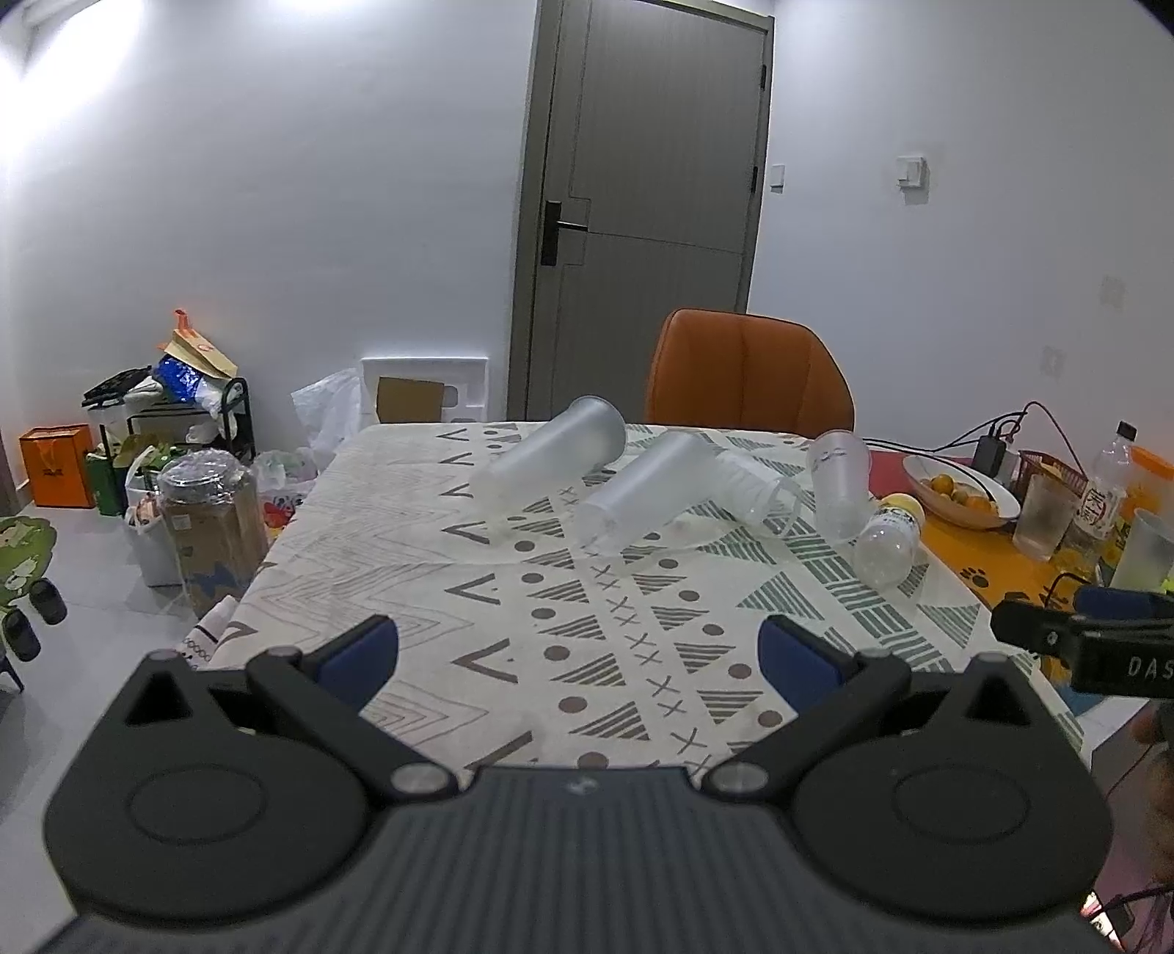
Q: If you use the frosted white plastic cup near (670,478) as a reference, is the bottle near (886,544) on the left or the right in the photo?
[A] right
[B] left
A: A
Q: Is the frosted white plastic cup narrow enough to be grasped by fingers that can open only to 15 centimeters?
[A] Yes
[B] No
A: A
